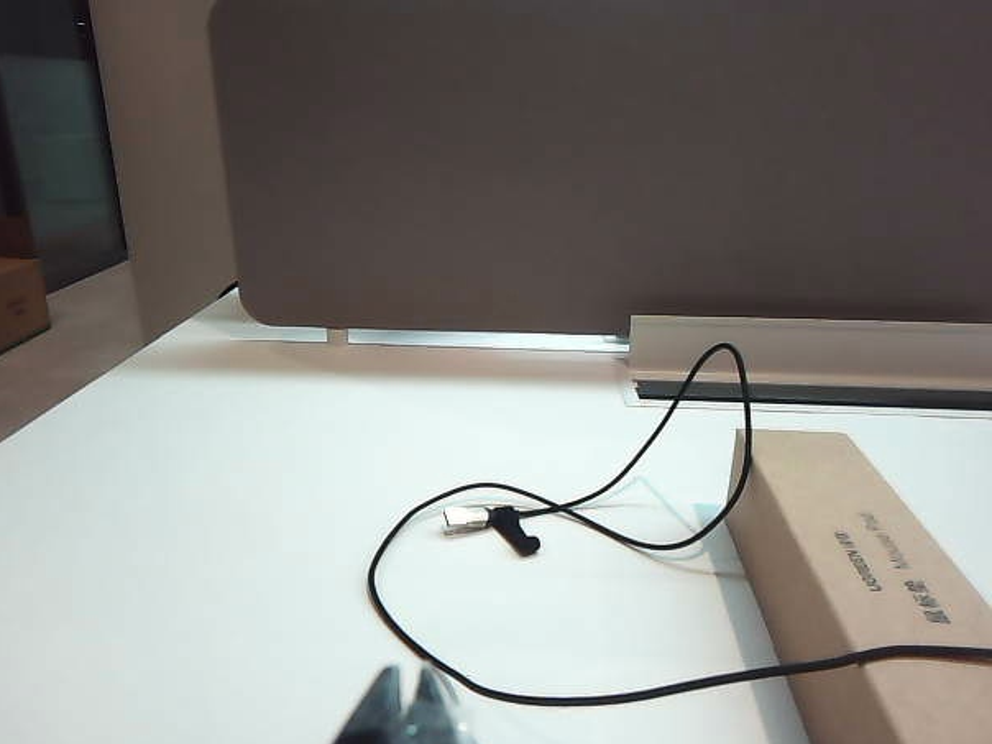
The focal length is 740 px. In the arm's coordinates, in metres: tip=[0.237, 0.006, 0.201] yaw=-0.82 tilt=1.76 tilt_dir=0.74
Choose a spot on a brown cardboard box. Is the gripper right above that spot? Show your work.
Brown cardboard box: at (861, 577)
Where the gripper would land: below the image
Gap right in the image: about 0.172 m
Gap up in the image: about 0.205 m
Image right, in the arm's axes = (cos(yaw), sin(yaw)) = (cos(-0.82), sin(-0.82)) = (0.682, -0.731)
Image up, in the arm's axes = (-sin(yaw), cos(yaw)) = (0.731, 0.682)
Move = gap right * image right + gap up * image up = 0.172 * (0.682, -0.731) + 0.205 * (0.731, 0.682) = (0.267, 0.014) m
Target = tip + move = (0.237, 0.006) + (0.267, 0.014) = (0.504, 0.020) m
Distance to move = sqrt(0.267^2 + 0.014^2) = 0.267 m
Lined up (within 0.02 m)? 0.267 >= 0.02, so no
